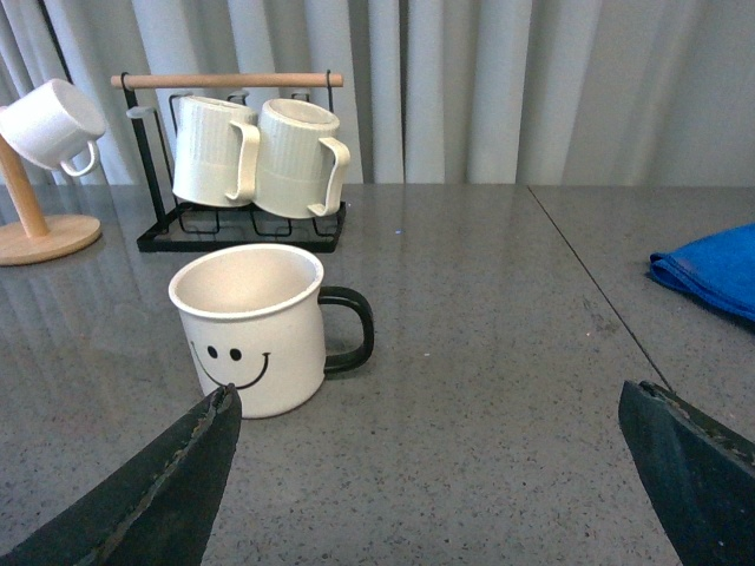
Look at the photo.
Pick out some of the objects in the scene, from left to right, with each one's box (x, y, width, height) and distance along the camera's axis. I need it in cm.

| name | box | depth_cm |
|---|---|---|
| white mug | [0, 79, 106, 98] | 47.4 |
| wooden mug stand | [0, 136, 101, 129] | 55.0 |
| black wire dish rack | [111, 70, 235, 182] | 58.9 |
| white mug | [169, 244, 205, 175] | 26.5 |
| white mug | [172, 96, 88, 112] | 46.3 |
| white mug | [237, 99, 113, 120] | 45.3 |
| blue cloth | [650, 224, 105, 97] | 43.1 |

